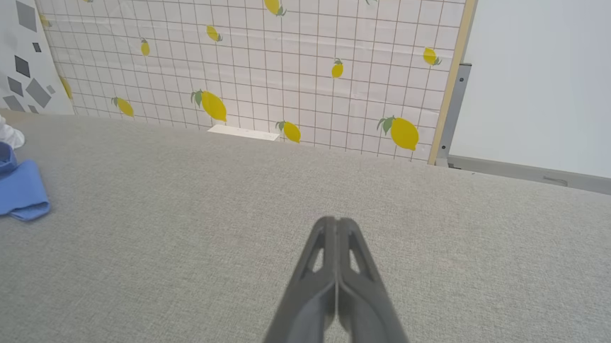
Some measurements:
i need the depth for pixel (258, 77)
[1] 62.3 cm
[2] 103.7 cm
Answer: 2
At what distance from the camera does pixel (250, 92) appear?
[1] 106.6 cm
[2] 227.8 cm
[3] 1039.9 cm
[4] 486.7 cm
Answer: 1
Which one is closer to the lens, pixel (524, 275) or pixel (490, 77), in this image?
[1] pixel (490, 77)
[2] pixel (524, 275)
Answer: 2
